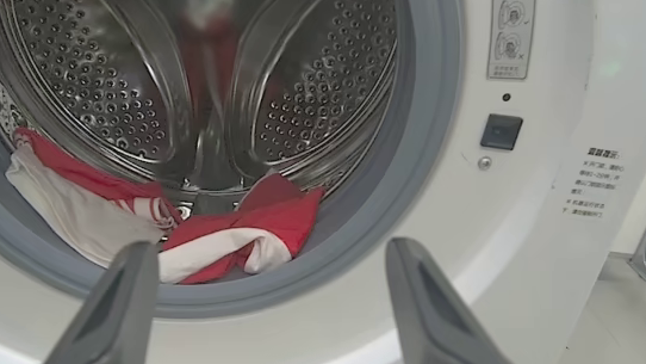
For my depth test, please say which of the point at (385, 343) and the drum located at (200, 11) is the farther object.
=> Of the point at (385, 343) and the drum located at (200, 11), the more distant from the viewpoint is the drum located at (200, 11).
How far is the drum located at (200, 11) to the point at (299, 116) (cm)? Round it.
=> The drum located at (200, 11) and the point at (299, 116) sit about 17 cm from each other.
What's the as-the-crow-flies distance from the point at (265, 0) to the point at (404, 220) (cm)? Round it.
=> The direct distance between the point at (265, 0) and the point at (404, 220) works out to 35 cm.
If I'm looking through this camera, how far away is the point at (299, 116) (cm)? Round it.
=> The photo places the point at (299, 116) at a depth of 70 cm.
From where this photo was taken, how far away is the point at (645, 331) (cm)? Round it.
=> In this image, the depth of the point at (645, 331) is roughly 106 cm.
